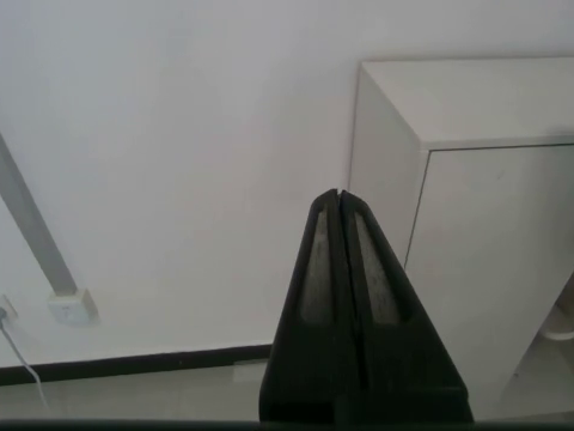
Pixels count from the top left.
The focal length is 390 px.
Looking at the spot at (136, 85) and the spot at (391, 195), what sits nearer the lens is the spot at (391, 195).
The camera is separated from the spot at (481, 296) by 475 mm.
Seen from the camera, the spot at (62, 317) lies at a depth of 817 mm.
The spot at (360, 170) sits 595 mm from the camera.
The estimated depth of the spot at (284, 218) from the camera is 734 mm.
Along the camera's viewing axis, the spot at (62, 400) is 940 mm out.
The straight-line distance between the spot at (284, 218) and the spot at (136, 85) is 325 mm.
